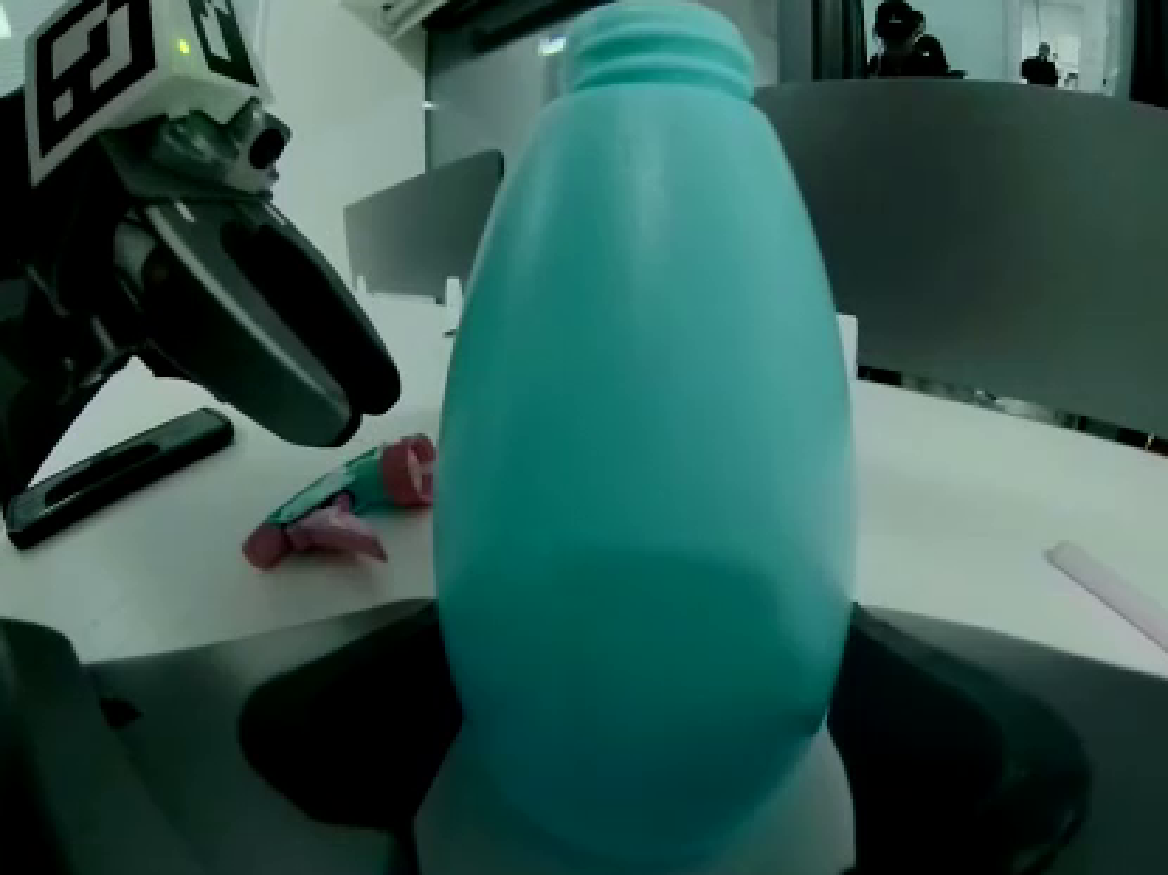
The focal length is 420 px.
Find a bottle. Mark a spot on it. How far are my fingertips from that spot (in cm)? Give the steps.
Where the fingertips would meet: pixel (616, 599), depth: about 10.7 cm
Bottle: pixel (645, 482), depth: about 5.1 cm
Forward = object depth - fingertip depth = 5.1 - 10.7 = -5.6 cm
Right of the fingertips: about 0.7 cm
Down from the fingertips: about -4.3 cm
Total distance = sqrt(forward^2 + right^2 + down^2) = sqrt((-5.6)^2 + 0.7^2 + (-4.3)^2) = 7.1 cm
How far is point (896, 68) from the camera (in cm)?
66.4
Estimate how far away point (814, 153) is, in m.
0.31
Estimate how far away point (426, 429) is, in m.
0.26
